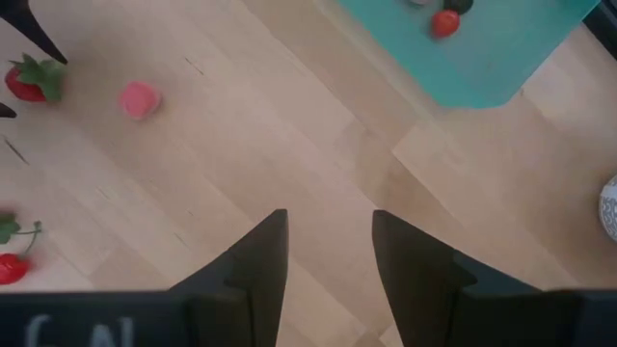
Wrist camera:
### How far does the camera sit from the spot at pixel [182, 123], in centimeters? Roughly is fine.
roughly 29cm

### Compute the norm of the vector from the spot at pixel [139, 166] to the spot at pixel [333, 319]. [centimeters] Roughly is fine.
roughly 24cm

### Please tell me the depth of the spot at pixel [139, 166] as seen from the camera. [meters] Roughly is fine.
roughly 0.29m

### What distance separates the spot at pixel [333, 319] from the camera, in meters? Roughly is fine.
roughly 0.31m

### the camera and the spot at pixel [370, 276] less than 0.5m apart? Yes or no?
yes

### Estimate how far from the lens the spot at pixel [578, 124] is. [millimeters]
roughly 324mm

